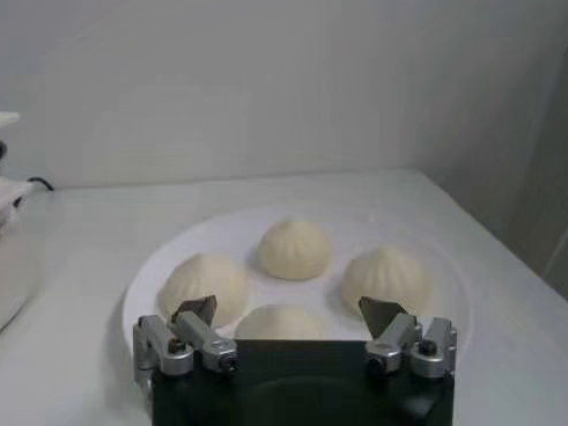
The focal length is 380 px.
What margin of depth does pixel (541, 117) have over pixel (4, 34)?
12.1 centimeters
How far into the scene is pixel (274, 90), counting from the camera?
60.0 centimeters
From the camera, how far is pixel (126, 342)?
34.7 centimeters
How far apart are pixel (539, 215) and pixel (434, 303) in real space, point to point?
50.7 centimeters
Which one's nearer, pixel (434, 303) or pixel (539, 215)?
pixel (434, 303)
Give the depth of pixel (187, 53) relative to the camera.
56.7 centimeters
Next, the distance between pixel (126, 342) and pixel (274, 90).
42.4 centimeters
